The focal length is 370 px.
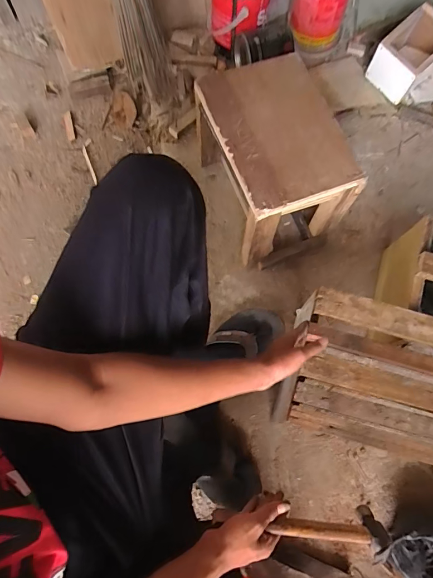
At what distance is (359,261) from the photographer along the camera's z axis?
87.6 cm

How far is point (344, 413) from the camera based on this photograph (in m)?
0.58

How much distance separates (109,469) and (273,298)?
51.9 cm

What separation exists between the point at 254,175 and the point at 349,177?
6.71 inches

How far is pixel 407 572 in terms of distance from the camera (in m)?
0.58

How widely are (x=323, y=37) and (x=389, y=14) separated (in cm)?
19.3

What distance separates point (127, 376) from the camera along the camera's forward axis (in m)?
0.40

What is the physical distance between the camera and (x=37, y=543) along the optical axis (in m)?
0.30

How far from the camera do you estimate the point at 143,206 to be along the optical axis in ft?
1.39

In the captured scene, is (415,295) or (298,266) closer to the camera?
(415,295)

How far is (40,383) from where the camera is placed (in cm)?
31.8

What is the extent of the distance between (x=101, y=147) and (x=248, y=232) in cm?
60.2

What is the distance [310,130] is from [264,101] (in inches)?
4.15

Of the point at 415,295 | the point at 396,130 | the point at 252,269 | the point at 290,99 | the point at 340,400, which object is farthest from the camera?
the point at 396,130

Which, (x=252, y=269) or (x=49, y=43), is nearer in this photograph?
(x=252, y=269)

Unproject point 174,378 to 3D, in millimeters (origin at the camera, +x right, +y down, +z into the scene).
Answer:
(-50, 112, 434)

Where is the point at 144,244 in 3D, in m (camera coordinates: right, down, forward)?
(-0.082, -0.047, 0.426)

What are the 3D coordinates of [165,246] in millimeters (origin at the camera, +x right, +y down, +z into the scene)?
(-57, -44, 428)

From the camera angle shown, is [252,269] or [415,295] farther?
[252,269]

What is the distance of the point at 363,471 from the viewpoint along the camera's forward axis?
0.69 metres

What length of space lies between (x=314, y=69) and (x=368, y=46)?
0.18 metres

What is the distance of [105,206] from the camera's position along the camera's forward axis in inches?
16.57

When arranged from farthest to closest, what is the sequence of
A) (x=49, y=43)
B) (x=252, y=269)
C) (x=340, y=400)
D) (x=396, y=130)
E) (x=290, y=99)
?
1. (x=49, y=43)
2. (x=396, y=130)
3. (x=252, y=269)
4. (x=290, y=99)
5. (x=340, y=400)
